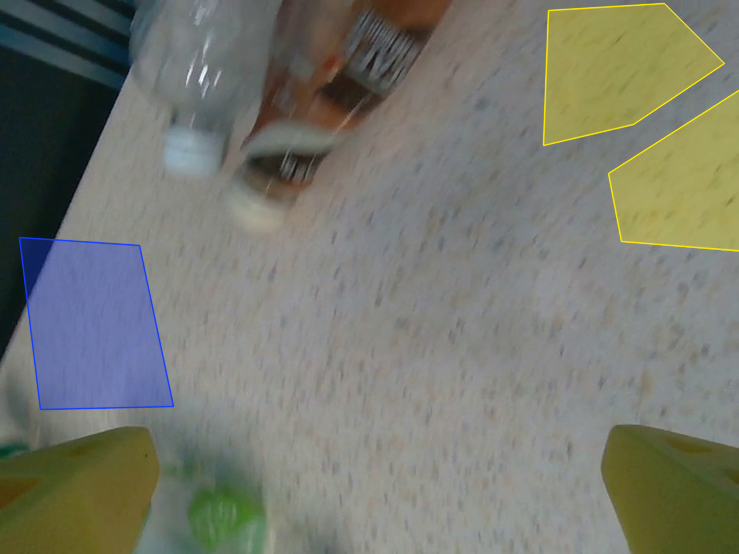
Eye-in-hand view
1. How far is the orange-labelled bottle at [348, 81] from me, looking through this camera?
17.6 cm
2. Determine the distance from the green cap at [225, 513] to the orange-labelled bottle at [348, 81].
23.8 cm
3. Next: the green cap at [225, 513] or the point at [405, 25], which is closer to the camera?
the point at [405, 25]
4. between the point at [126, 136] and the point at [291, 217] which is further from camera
the point at [126, 136]
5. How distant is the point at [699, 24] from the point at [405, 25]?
10.3 cm
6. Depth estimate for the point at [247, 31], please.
21.6 cm
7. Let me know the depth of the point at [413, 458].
21.0 cm
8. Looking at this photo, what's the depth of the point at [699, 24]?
15.7 cm
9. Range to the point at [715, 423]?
15.7 cm
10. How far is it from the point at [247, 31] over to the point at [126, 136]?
14.1 cm
